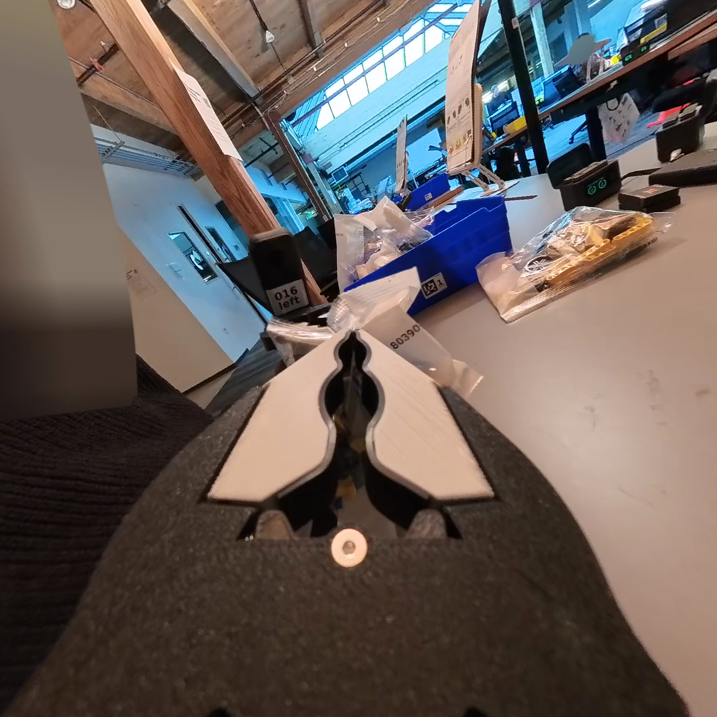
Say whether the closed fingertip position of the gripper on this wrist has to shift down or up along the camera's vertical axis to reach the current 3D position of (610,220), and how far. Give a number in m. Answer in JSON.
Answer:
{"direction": "up", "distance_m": 0.141}

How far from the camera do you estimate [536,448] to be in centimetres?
21.3

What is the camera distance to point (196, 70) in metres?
4.041

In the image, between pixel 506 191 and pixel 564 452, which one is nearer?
pixel 564 452

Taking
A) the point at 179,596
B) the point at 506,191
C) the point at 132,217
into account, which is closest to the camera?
the point at 179,596

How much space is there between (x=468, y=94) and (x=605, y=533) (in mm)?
1366

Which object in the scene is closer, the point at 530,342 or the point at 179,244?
the point at 530,342

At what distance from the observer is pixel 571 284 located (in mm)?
350

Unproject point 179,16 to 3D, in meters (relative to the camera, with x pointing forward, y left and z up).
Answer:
(2.846, 1.690, 3.238)

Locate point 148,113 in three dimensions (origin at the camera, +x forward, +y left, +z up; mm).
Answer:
(3850, 2693, 3138)

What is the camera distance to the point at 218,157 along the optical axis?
164.6cm

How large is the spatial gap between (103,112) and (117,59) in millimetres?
824

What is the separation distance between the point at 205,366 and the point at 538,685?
472.9 centimetres

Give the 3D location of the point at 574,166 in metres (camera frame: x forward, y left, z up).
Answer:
(0.529, -0.380, 0.338)

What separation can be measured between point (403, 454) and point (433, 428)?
12mm

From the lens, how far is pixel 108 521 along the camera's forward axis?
0.157 meters

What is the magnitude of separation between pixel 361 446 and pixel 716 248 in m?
0.386

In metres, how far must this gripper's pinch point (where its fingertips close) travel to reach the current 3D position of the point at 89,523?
0.165

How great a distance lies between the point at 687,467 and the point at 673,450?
0.44 inches

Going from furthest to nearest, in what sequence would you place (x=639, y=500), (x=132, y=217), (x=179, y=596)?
1. (x=132, y=217)
2. (x=639, y=500)
3. (x=179, y=596)

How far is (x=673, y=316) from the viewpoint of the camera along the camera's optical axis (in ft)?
0.800

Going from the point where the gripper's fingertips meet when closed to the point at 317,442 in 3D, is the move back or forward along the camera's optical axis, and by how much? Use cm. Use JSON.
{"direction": "back", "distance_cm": 7.6}

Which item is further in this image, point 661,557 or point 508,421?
point 508,421

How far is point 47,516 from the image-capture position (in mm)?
139

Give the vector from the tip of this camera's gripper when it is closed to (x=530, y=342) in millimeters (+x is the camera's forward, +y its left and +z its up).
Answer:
(157, -177, 2)

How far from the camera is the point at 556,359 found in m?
0.272

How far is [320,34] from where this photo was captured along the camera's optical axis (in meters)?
4.773
